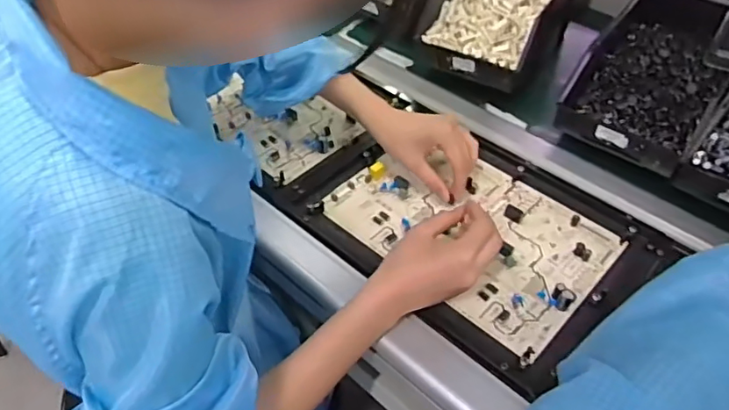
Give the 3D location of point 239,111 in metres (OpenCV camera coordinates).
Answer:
(-0.173, -0.129, 0.748)

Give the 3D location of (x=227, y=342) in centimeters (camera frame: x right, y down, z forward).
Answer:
(-10.9, 11.0, 42.6)

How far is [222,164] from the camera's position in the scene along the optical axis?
379 mm

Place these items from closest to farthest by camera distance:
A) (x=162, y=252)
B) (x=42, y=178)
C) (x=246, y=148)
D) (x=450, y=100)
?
(x=42, y=178), (x=162, y=252), (x=246, y=148), (x=450, y=100)

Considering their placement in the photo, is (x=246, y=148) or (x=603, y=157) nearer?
(x=246, y=148)

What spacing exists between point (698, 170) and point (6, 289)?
61.5 centimetres

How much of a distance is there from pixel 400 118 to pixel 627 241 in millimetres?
281

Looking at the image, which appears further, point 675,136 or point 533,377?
point 675,136

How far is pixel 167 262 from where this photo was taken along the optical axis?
0.316 metres

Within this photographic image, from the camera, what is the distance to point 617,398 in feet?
1.023

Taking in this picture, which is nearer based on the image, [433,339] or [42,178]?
[42,178]

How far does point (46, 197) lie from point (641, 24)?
0.724 m

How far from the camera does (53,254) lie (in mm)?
294

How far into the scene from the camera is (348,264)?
22.20 inches

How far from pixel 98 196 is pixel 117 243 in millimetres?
27

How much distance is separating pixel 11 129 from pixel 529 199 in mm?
523

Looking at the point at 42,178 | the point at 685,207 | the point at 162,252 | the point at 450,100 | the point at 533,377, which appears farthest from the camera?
the point at 450,100

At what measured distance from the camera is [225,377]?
409 millimetres

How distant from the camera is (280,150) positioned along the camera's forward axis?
694 mm

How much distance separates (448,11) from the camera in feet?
2.504

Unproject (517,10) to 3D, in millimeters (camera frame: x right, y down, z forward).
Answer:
(207, -263, 754)

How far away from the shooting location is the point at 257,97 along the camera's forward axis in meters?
0.712

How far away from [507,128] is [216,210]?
18.59 inches
